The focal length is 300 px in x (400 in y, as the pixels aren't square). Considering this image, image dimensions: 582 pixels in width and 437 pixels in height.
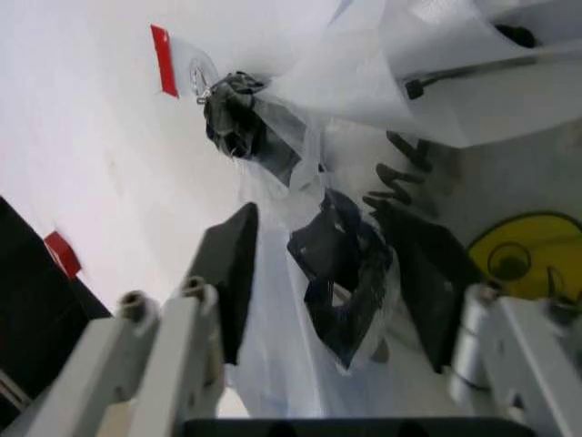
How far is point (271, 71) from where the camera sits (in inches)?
8.76

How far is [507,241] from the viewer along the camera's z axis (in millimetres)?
161

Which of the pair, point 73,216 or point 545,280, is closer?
point 545,280

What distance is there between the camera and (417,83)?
0.126 m

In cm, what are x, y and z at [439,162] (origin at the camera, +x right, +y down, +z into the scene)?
(8.6, -2.4, 16.7)

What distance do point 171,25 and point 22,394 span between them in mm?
4672

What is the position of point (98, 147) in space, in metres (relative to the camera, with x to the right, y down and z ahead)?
(-0.305, -0.086, 0.471)

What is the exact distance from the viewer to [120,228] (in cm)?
57.4

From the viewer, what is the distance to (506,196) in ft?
0.500

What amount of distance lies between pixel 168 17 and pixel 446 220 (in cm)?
25.9

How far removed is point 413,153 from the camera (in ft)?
0.569

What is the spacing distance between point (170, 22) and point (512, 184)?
276 mm

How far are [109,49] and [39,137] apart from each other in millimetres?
454

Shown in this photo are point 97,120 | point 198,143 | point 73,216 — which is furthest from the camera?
point 73,216

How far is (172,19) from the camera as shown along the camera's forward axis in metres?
0.262

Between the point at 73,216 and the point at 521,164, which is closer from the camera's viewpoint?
the point at 521,164

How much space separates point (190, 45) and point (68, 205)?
65.0 centimetres

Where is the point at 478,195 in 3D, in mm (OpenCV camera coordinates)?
(104, -10, 161)

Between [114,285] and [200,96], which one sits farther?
[114,285]

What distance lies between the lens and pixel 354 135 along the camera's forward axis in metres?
0.177

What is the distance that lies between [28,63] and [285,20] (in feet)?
1.784

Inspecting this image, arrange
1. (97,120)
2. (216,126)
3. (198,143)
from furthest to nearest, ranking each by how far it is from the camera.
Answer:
(97,120) → (198,143) → (216,126)

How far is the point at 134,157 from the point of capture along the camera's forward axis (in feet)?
1.366
